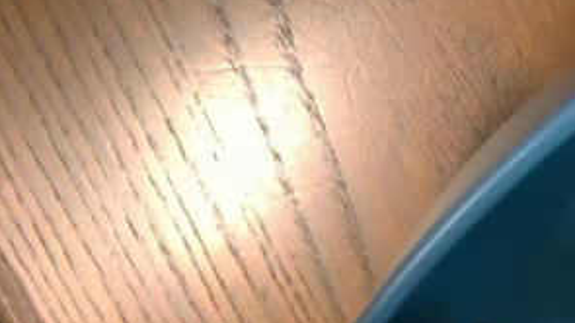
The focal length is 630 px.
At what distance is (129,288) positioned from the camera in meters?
0.18

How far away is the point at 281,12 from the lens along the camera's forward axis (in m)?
0.14

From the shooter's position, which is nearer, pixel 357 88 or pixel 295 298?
pixel 357 88

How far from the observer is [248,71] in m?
0.15

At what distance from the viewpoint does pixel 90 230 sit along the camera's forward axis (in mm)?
177

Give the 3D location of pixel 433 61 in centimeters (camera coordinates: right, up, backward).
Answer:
(3.1, 2.1, -13.0)

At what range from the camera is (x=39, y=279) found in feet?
0.62

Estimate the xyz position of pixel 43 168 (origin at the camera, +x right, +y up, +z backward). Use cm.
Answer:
(-6.4, -0.2, -17.6)

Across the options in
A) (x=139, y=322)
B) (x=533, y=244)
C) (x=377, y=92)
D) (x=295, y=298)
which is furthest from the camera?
(x=139, y=322)

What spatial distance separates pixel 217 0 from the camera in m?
0.14

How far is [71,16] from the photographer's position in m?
0.16

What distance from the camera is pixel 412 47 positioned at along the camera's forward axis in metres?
0.13

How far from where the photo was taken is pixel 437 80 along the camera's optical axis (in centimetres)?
13.1

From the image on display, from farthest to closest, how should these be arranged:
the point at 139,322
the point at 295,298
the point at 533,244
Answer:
the point at 139,322
the point at 295,298
the point at 533,244

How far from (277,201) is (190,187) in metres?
0.02

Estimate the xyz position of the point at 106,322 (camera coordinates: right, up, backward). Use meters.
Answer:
(-0.050, -0.045, -0.184)

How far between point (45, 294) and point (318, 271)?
0.09 meters

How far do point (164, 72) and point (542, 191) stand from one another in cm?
9.2

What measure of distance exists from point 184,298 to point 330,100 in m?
0.07

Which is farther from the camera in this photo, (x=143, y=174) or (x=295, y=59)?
(x=143, y=174)

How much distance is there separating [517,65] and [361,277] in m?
0.06

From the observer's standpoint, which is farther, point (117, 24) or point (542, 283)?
point (117, 24)

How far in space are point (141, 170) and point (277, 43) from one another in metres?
0.05
